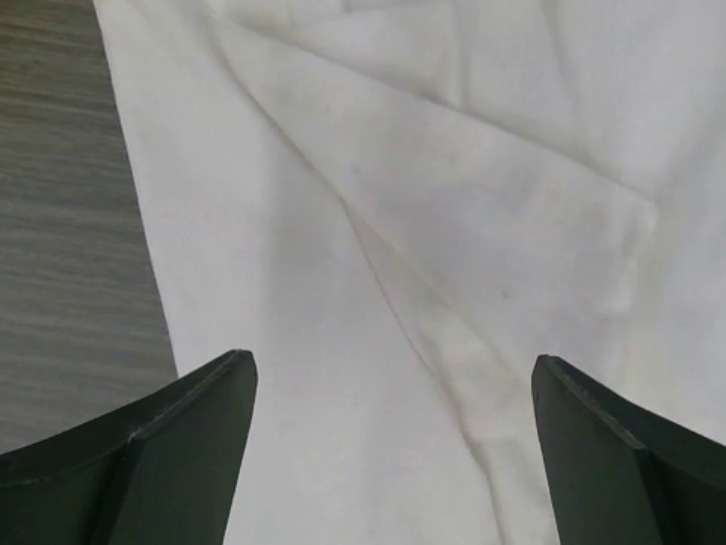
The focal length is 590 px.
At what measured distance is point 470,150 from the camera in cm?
23.6

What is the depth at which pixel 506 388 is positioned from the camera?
0.789 ft

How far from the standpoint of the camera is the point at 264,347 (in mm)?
253

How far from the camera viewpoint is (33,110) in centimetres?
25.9

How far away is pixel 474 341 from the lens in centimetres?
24.1

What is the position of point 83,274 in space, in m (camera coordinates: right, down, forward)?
(-0.120, 0.001, 0.262)

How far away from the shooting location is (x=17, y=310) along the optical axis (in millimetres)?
267

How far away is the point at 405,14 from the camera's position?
23.5cm

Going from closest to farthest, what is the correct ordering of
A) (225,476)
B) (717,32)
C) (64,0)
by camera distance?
1. (225,476)
2. (717,32)
3. (64,0)

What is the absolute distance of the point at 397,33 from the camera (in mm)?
236

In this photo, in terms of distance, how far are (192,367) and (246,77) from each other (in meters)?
0.123

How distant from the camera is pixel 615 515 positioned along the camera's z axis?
0.089 m

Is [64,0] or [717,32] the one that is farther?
[64,0]

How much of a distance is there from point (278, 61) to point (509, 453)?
0.187 metres

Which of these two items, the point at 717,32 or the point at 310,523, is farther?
the point at 310,523

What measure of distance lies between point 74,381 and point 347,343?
124 millimetres

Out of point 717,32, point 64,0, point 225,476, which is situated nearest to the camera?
point 225,476

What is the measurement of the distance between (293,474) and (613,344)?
0.146m

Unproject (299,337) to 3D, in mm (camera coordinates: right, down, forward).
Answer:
(-26, 28, 251)

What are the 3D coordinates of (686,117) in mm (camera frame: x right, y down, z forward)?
(126, -61, 224)

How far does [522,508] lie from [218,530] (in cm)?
16.2

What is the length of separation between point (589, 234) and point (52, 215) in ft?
0.740

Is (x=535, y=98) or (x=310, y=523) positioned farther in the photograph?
(x=310, y=523)
